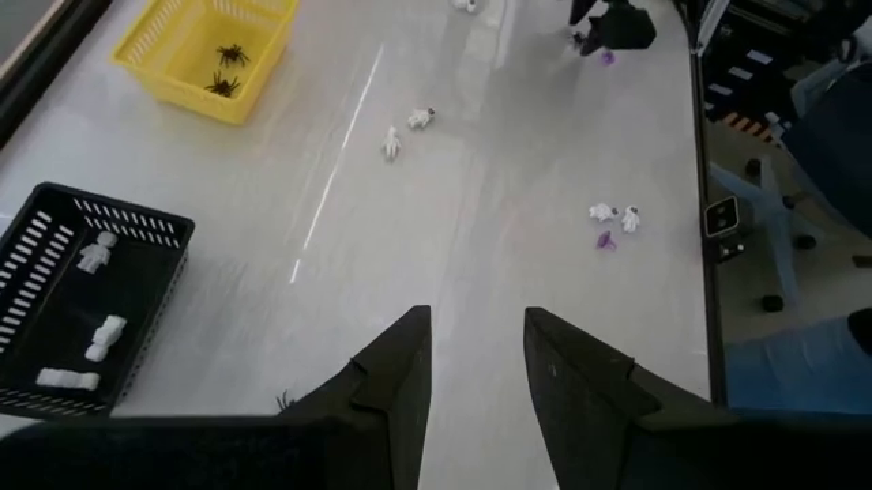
- tool tip to the small purple trinket at (606, 244) along axis (inches): 15.0
- the black basket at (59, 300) axial distance ahead of gripper (inches): 8.2
- side offset from the fingertips to the small purple trinket at (606, 244) (inches; count left as positive): -7.1
- left/right shift for the black basket (inches; count left as positive): 12.1
